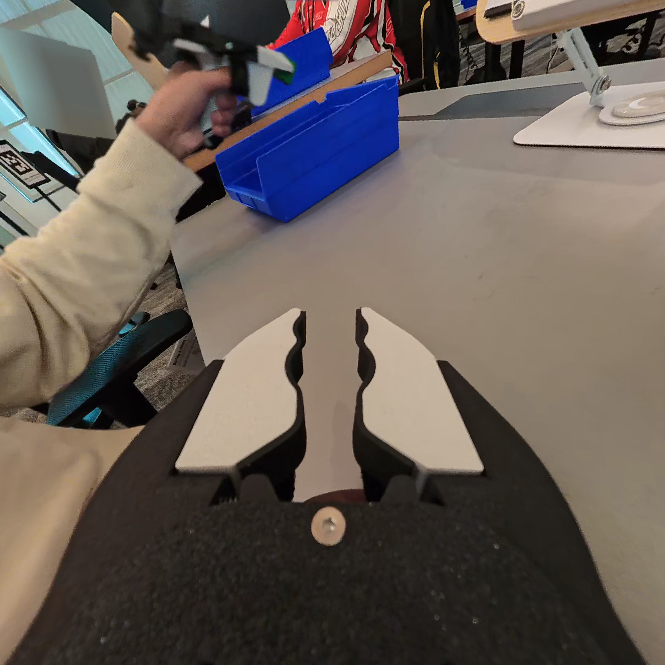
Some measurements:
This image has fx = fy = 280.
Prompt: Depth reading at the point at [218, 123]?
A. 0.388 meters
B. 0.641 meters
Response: A.

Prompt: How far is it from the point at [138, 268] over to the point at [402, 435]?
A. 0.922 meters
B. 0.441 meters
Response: B.

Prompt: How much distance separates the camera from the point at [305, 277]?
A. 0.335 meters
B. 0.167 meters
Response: A.

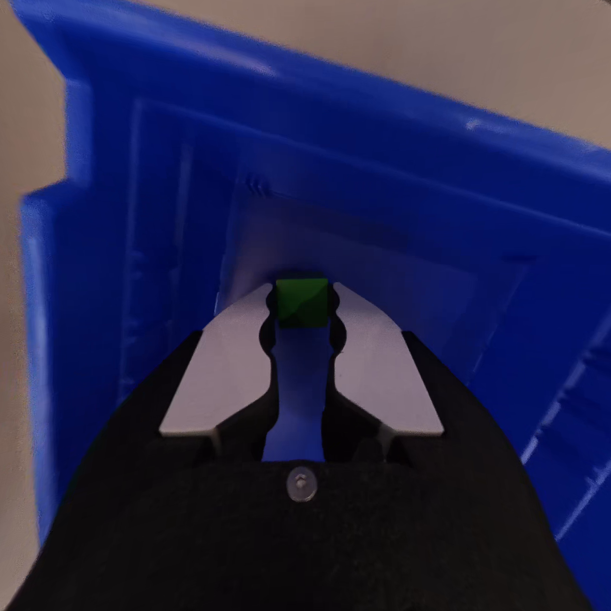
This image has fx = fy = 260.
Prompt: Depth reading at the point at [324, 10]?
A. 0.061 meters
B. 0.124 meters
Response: B.

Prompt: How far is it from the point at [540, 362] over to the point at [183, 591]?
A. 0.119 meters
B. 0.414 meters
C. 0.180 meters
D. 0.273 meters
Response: C.

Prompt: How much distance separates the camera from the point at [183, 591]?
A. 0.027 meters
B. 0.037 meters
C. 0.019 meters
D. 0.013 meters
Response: B.

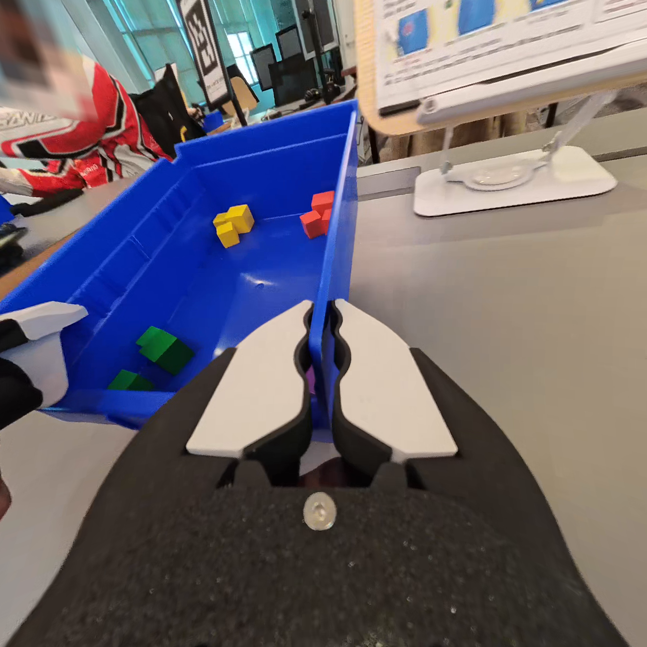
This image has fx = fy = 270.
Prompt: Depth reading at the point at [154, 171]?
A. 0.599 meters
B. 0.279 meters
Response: B.

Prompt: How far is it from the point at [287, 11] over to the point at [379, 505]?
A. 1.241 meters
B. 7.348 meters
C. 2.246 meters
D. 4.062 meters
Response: B.

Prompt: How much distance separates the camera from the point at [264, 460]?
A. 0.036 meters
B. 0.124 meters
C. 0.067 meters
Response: C.

